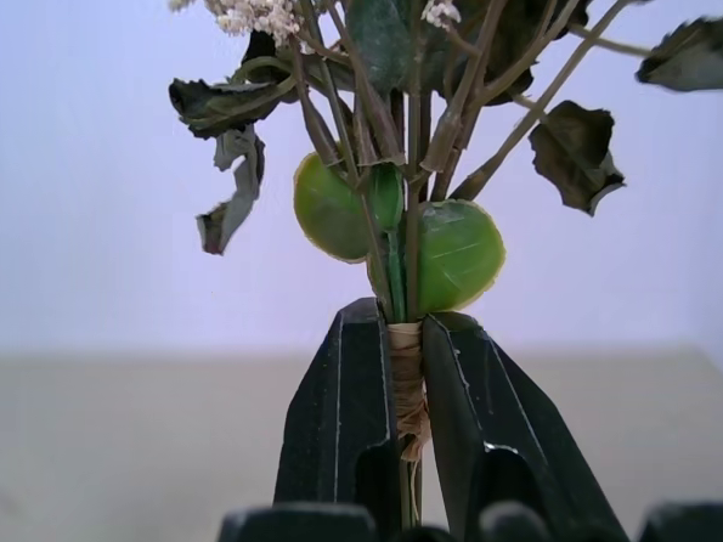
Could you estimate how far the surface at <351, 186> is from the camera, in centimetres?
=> about 10.0 centimetres
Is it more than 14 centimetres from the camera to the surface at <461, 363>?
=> no
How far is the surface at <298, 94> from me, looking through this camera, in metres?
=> about 0.106 metres
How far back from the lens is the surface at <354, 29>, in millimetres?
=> about 95 millimetres
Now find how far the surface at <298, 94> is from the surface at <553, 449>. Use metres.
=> about 0.086 metres
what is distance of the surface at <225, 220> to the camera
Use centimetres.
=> about 13.0 centimetres
